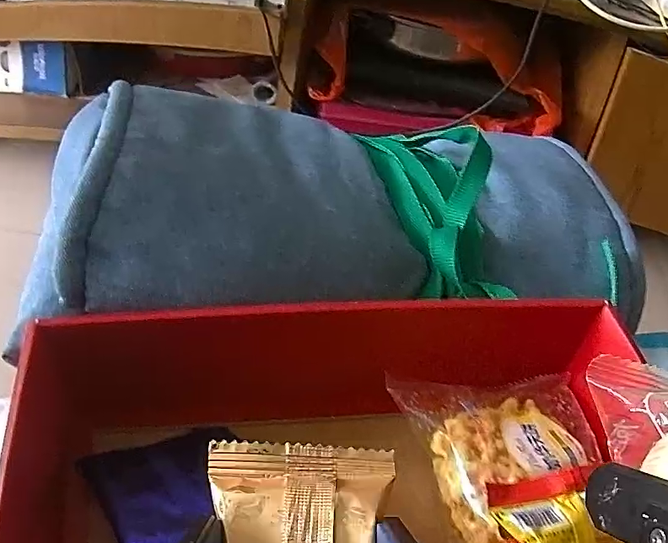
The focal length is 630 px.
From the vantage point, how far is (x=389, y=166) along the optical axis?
1.296 feet

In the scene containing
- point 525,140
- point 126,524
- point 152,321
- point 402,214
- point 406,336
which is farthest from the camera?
point 525,140

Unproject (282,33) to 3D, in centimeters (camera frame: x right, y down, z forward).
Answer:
(-5.9, -29.0, 72.4)

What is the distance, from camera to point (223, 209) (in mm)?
301

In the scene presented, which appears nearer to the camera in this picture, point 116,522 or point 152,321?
point 116,522

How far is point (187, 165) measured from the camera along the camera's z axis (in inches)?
12.23

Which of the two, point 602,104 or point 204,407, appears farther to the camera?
point 602,104

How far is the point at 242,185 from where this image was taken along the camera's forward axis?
319 mm

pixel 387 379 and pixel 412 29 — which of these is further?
pixel 412 29

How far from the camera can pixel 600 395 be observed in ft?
0.981

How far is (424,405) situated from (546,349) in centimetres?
7.4

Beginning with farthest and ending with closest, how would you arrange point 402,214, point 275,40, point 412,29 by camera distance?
1. point 412,29
2. point 275,40
3. point 402,214

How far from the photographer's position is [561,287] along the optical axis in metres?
0.363

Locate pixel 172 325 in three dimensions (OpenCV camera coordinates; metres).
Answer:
(-0.070, 0.023, 0.267)

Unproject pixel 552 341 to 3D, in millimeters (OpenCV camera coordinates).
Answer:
(113, 33, 312)

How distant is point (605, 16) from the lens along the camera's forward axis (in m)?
0.676

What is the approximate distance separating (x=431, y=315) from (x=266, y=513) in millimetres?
163

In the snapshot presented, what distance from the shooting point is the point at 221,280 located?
286 millimetres

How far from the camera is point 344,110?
0.810m

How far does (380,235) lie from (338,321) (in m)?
0.077

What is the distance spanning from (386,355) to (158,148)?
154 millimetres

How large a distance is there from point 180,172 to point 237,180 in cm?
3.0

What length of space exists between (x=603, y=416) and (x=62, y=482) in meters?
0.263
